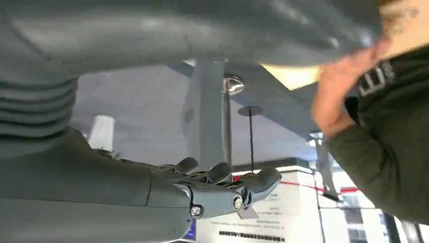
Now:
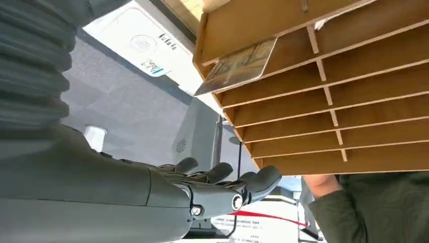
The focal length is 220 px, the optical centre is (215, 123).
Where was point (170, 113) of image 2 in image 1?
[174, 90]
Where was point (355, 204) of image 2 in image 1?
[381, 134]
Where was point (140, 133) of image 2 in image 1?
[148, 117]
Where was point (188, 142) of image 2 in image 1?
[196, 112]
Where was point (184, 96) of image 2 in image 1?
[186, 69]
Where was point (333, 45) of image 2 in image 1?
out of view
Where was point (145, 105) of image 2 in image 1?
[148, 84]
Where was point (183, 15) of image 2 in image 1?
out of view
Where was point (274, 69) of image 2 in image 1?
out of view
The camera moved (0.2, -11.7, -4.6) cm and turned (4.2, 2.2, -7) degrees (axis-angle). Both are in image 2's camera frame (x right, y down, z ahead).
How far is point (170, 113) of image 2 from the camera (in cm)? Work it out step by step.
Same point in image 1: (174, 90)
Lens distortion: small
Corrected for the turn = (174, 90) rotated by (-4.2, -2.2, 7) degrees = (169, 101)
Disparity in y = 101 - 113 = -12 px
Pixels from centre = 101 - 123 = -22 px
Depth = (focal length · move down - pixels from centre · move ahead) / disparity = (220 · (-11.7) - (-22) · (-4.6)) / (-12) = (-2574 - 101.2) / (-12) = -2675.2 / (-12) = 222.9 cm
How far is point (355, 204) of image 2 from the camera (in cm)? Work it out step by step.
Same point in image 1: (381, 134)
Lens distortion: small
Corrected for the turn = (381, 134) rotated by (-4.2, -2.2, 7) degrees = (366, 169)
Disparity in y = 169 - 204 = -35 px
Pixels from centre = 169 - 123 = 46 px
Depth = (focal length · move down - pixels from centre · move ahead) / disparity = (220 · (-11.7) - 46 · (-4.6)) / (-35) = (-2574 - (-211.6)) / (-35) = -2362.4 / (-35) = 67.5 cm
